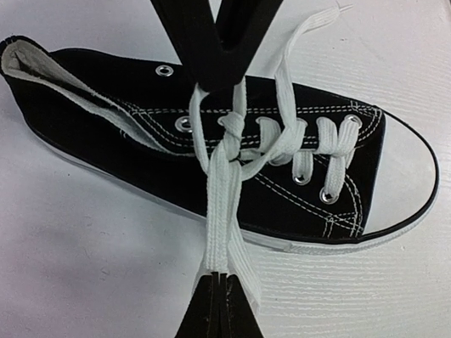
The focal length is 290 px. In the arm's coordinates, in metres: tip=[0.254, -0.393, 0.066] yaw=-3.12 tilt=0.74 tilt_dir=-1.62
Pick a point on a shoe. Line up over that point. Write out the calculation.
Shoe: at (357, 184)
Spot straight below the gripper: (216, 260)
Error right in the image ≈ 0.068 m
Error up in the image ≈ 0.038 m
Image right, in the arm's axes = (cos(yaw), sin(yaw)) = (cos(-3.12), sin(-3.12)) = (-1.000, -0.022)
Image up, in the arm's axes = (-sin(yaw), cos(yaw)) = (0.022, -1.000)
Move = error right * image right + error up * image up = 0.068 * (-1.000, -0.022) + 0.038 * (0.022, -1.000) = (-0.067, -0.039) m
Target = tip + move = (0.254, -0.393) + (-0.067, -0.039) = (0.187, -0.432) m
Distance to move = sqrt((-0.067)^2 + (-0.039)^2) = 0.078 m
Lined up before moving (within 0.02 m)? 0.078 >= 0.02, so no
